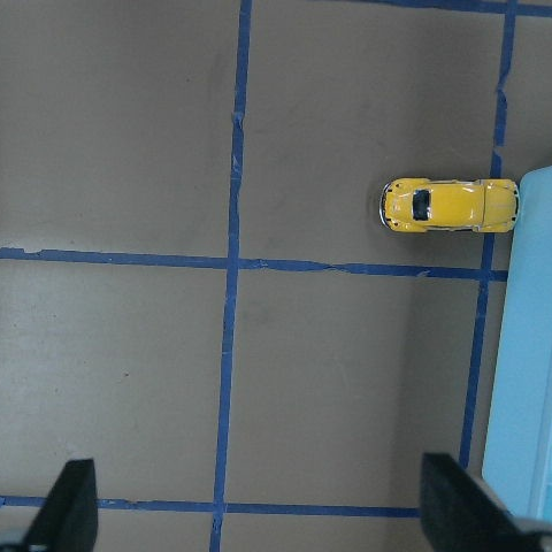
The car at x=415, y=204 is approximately 42 mm in width.
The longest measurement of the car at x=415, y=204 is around 118 mm.
